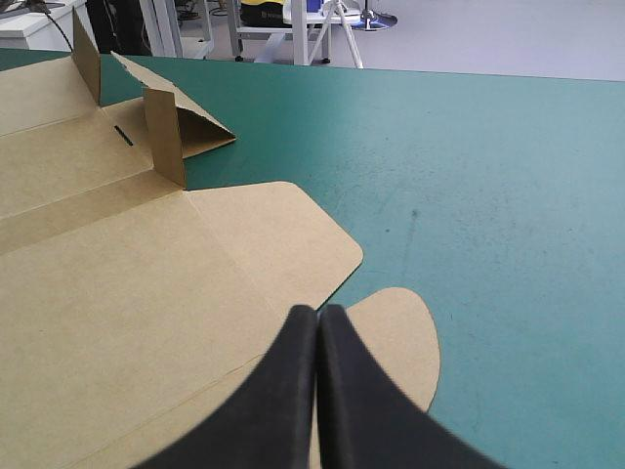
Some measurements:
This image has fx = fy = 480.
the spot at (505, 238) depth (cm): 41.7
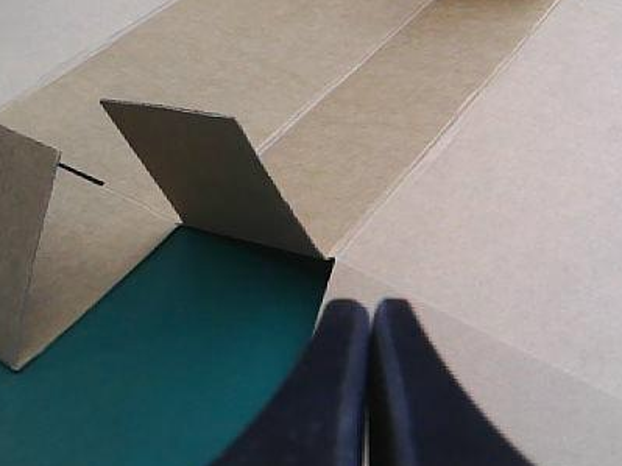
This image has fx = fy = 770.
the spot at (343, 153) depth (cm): 42.8
